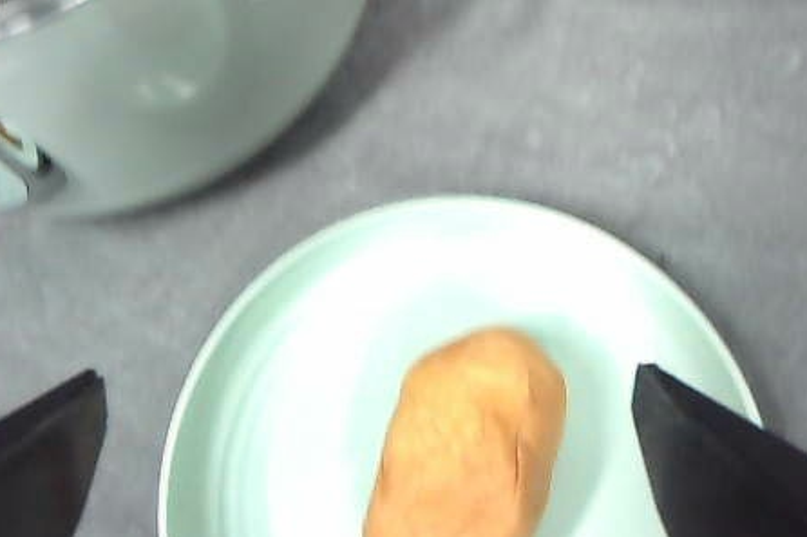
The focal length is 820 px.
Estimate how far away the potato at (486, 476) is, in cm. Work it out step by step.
Real span: about 5.1 cm
Edge pixels: (384, 451), (549, 492)
Apparent span = sqrt((549 - 384)^2 + (492 - 451)^2) = 170 px
Distance from the camera = focal length * real span / apparent span = 820 * 5.1 / 170 = 24.6 cm
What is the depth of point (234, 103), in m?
0.310
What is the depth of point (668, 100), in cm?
33.8
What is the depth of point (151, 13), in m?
0.261
